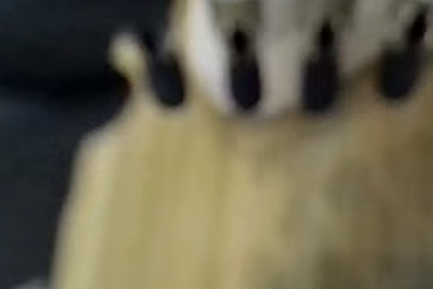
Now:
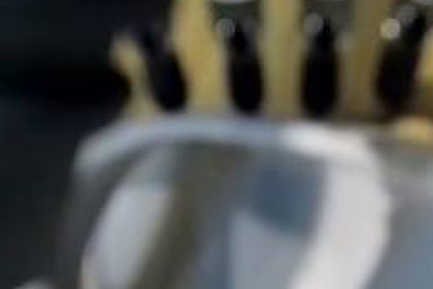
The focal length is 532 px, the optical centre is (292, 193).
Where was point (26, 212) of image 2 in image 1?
on the gripper
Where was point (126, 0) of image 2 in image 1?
on the gripper
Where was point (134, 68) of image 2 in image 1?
on the gripper
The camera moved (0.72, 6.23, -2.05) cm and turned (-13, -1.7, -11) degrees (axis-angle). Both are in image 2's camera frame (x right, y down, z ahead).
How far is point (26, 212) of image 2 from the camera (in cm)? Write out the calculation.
Same point in image 1: it moves with the camera, so can't triangulate
Depth: about 7.5 cm
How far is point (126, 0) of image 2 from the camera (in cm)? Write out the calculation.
Same point in image 1: it moves with the camera, so can't triangulate
Depth: about 6.5 cm
